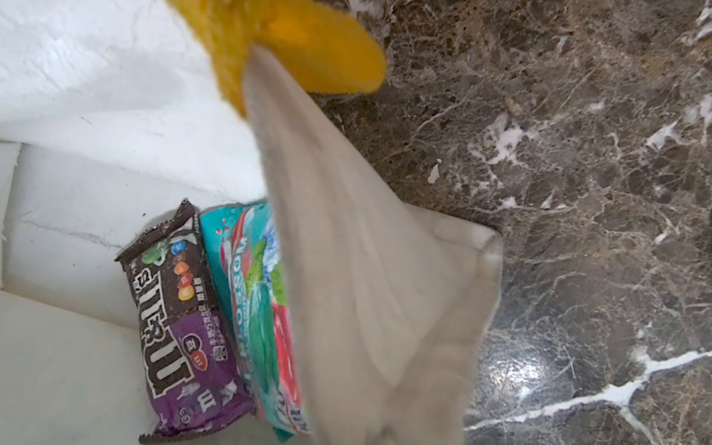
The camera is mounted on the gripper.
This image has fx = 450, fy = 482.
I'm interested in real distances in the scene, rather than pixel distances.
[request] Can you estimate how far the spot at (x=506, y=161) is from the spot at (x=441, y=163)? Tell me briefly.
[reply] ~3.9 cm
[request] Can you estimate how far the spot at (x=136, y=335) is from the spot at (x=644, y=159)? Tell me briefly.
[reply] ~32.9 cm
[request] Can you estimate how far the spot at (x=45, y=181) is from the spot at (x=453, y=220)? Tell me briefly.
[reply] ~26.2 cm
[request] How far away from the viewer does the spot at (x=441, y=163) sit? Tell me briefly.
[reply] About 27.2 cm.
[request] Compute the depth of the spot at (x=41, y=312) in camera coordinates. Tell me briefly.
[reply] 30.1 cm, roughly.
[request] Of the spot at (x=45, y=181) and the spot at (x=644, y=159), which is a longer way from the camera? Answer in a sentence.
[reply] It would be the spot at (x=45, y=181).
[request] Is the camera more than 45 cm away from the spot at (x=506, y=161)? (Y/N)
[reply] N.
